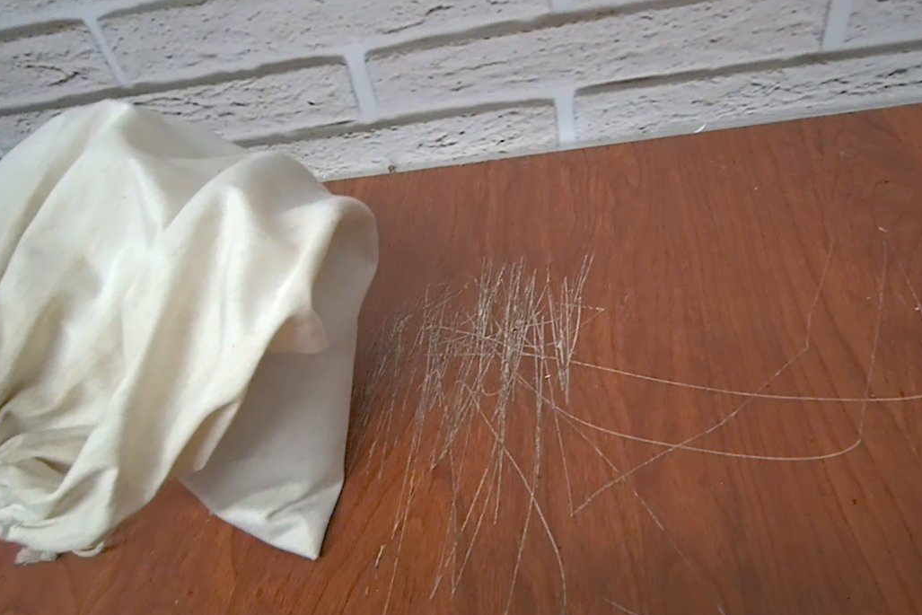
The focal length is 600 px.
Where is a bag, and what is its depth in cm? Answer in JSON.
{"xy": [131, 343], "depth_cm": 18.4}
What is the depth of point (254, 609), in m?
0.239
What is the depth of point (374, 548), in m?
0.247
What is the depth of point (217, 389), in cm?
17.9
